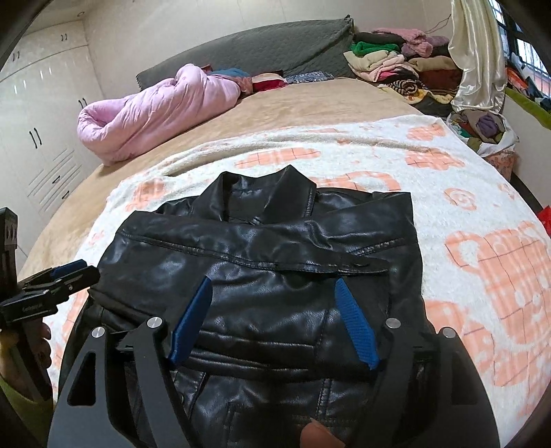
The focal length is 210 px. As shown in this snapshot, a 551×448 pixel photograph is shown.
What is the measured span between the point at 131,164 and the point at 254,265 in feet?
2.91

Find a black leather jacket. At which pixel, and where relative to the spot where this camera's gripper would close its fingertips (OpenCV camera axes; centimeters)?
(275, 254), offset (0.0, -0.9, 7.4)

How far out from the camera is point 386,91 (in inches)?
40.59

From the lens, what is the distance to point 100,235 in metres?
0.38

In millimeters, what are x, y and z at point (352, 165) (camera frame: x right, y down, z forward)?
(142, -110, 356)

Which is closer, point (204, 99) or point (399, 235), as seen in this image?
point (399, 235)

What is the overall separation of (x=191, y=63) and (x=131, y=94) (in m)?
0.89

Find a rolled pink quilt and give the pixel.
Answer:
(155,110)

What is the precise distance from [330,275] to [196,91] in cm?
102.2

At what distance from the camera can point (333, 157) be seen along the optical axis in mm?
390

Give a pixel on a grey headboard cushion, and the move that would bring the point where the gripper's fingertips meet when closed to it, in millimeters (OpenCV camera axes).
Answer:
[258,48], offset (-132, -1567, 1204)

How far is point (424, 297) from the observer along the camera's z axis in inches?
6.41

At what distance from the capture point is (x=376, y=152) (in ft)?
1.24

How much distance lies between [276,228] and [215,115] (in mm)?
977

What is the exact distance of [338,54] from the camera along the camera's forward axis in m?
1.28

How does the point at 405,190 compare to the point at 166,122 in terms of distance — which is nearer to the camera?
the point at 405,190

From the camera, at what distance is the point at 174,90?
2.411ft

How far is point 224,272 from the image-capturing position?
0.21 metres

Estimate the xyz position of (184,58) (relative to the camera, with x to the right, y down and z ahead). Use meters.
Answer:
(-0.841, -1.580, 1.384)

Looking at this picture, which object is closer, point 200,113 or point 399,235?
point 399,235
